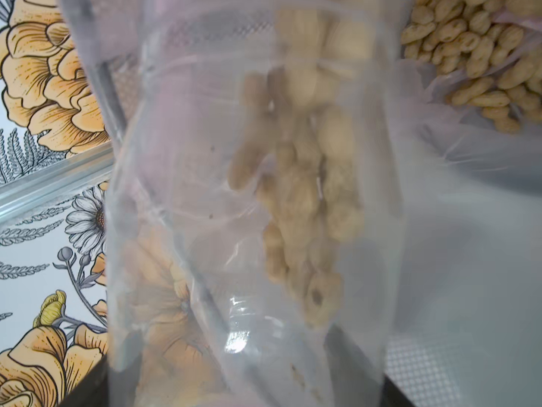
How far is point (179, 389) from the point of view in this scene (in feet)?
0.26

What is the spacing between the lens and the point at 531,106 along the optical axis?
0.739 ft

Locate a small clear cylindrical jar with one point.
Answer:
(197, 219)

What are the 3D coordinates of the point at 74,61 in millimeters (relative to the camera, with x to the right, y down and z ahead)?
(-244, -165, 280)

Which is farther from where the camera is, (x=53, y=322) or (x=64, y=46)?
(x=53, y=322)

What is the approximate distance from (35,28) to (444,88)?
41.0cm

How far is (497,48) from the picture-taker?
0.697 ft

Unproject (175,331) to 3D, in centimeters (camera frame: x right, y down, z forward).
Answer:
(-4.4, 5.5, 11.0)

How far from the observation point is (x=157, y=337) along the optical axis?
0.10 metres

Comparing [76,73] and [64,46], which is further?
[76,73]

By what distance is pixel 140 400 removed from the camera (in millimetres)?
63

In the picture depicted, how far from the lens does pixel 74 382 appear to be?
0.911ft

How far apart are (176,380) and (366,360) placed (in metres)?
0.06

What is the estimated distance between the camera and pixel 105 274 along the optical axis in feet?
1.12

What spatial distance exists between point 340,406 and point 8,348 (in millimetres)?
408

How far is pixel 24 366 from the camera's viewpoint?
269 millimetres

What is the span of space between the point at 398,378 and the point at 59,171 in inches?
19.42

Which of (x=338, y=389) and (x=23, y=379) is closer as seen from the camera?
(x=338, y=389)
